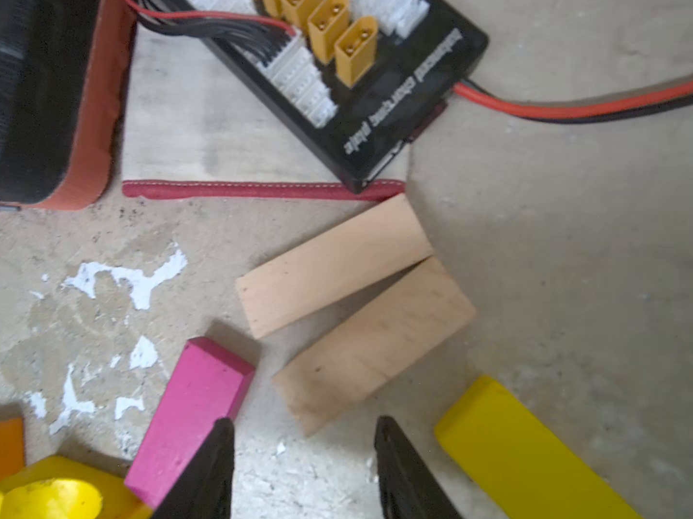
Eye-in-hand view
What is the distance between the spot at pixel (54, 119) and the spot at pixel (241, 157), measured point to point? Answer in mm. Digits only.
76
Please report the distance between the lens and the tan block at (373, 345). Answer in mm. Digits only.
122
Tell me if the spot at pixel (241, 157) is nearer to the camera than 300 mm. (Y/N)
Y
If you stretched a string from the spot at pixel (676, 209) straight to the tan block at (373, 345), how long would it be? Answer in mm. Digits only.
118
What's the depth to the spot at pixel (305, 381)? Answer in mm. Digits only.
123
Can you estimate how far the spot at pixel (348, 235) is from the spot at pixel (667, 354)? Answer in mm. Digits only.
115
